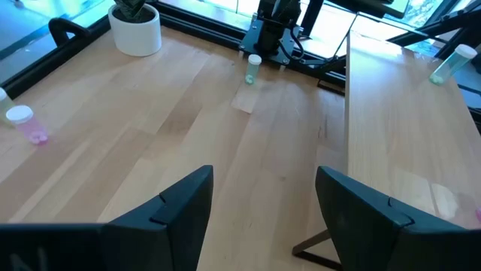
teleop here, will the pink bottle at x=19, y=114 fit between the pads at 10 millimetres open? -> No.
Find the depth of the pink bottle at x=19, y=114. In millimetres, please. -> 327
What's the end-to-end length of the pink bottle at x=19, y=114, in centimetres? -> 6.5
